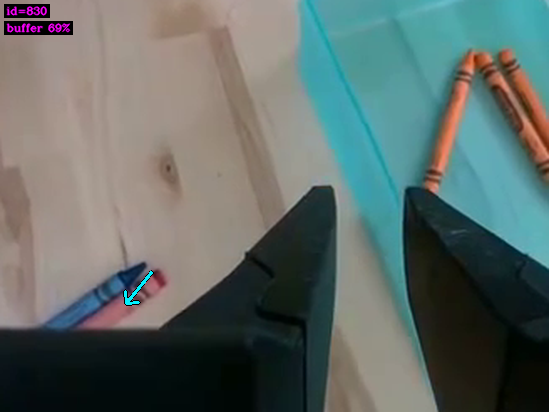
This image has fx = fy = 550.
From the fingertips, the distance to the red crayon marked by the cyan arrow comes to 6.5 in.
